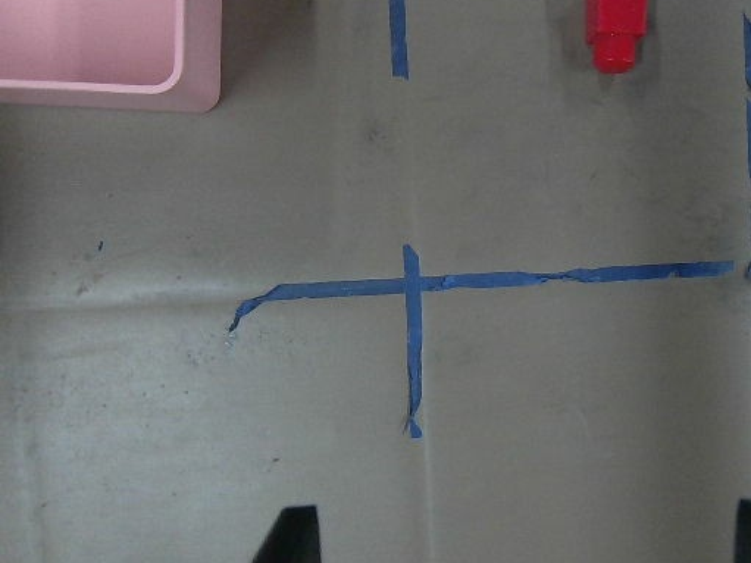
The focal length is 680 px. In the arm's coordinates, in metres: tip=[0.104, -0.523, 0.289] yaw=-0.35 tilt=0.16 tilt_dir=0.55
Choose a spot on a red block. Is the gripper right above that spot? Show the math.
Red block: at (617, 21)
Where the gripper would land: (449, 366)
Error right in the picture ≈ 0.107 m
Error up in the picture ≈ 0.215 m
Picture right, in the arm's axes = (cos(yaw), sin(yaw)) = (cos(-0.35), sin(-0.35)) = (0.939, -0.343)
Picture up, in the arm's axes = (-sin(yaw), cos(yaw)) = (0.343, 0.939)
Move = error right * picture right + error up * picture up = 0.107 * (0.939, -0.343) + 0.215 * (0.343, 0.939) = (0.174, 0.165) m
New position = tip + move = (0.104, -0.523) + (0.174, 0.165) = (0.278, -0.358) m
Length of the move = sqrt(0.174^2 + 0.165^2) = 0.240 m
Lined up (within 0.02 m)? 0.240 >= 0.02, so no
